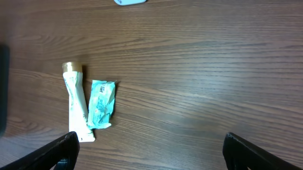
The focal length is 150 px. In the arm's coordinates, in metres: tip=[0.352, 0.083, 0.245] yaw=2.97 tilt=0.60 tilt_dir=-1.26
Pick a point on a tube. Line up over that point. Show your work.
Tube: pixel (75, 106)
Where the gripper would land: (186, 110)
Error right in the picture ≈ -0.269 m
Error up in the picture ≈ 0.005 m
Picture right, in the arm's axes = (cos(yaw), sin(yaw)) = (cos(2.97), sin(2.97)) = (-0.985, 0.171)
Picture up, in the arm's axes = (-sin(yaw), cos(yaw)) = (-0.171, -0.985)
Move = error right × picture right + error up × picture up = -0.269 × (-0.985, 0.171) + 0.005 × (-0.171, -0.985) = (0.264, -0.051) m
Goal = tip + move = (0.352, 0.083) + (0.264, -0.051) = (0.616, 0.032) m
Distance to move = √(0.264² + (-0.051)²) = 0.269 m
Lined up to begin with (within 0.02 m)? 0.269 ≥ 0.02, so no
